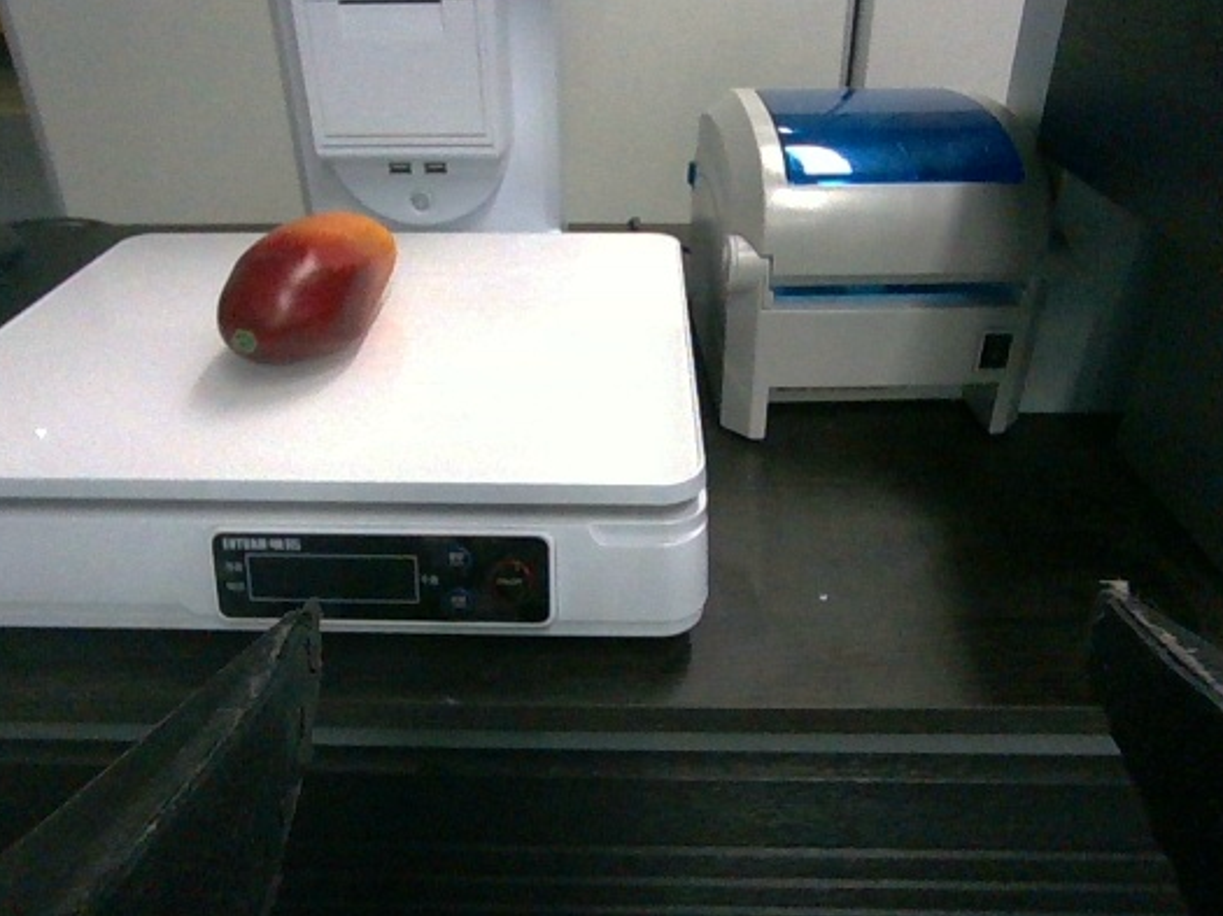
From the image, the width of the mango at (308,287) is estimated at 0.07 meters.
In the real scene, the checkout at (776,844) and the mango at (308,287) are separated by 0.31 meters, point to point.
Measured from the camera, the mango at (308,287) is 0.41 meters away.
